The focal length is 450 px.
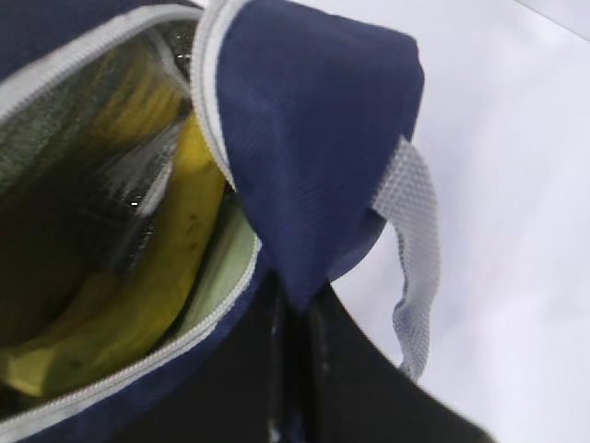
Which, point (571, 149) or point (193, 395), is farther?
point (571, 149)

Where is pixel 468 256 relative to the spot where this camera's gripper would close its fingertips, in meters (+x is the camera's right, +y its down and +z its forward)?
(0.137, 0.015, 0.239)

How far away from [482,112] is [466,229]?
0.100m

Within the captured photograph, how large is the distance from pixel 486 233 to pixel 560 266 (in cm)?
6.3

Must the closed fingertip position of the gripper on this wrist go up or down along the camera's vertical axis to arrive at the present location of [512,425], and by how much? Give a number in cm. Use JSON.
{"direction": "down", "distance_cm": 14.1}

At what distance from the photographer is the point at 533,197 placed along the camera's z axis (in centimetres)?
36.8

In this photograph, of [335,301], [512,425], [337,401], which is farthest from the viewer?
[512,425]

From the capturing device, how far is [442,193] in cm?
36.7

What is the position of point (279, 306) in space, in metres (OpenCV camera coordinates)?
(-0.004, 0.022, 0.096)

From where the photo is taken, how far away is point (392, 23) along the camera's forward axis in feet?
1.277

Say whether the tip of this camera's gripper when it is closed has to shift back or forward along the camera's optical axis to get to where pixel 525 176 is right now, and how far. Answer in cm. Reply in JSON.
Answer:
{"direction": "forward", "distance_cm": 25.0}

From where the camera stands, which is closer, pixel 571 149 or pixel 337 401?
pixel 337 401

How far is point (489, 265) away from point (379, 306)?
0.094 metres

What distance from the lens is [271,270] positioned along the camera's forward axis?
11.5 centimetres

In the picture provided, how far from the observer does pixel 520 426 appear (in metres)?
0.343

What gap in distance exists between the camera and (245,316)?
0.092 m

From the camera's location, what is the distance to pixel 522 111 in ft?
1.243

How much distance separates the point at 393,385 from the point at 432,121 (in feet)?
1.102

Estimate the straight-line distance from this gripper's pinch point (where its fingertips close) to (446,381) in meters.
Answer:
0.274

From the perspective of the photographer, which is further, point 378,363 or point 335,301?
point 335,301

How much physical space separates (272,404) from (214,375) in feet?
0.042

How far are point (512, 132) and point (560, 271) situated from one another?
0.386 ft

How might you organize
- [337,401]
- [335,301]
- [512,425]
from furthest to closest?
[512,425], [335,301], [337,401]

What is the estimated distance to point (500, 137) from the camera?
1.230 feet

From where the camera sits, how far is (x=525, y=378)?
1.143 feet

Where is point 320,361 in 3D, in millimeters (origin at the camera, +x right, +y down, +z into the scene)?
(4, 27, 77)

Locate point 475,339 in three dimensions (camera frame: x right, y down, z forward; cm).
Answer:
(13.7, 10.4, 35.1)
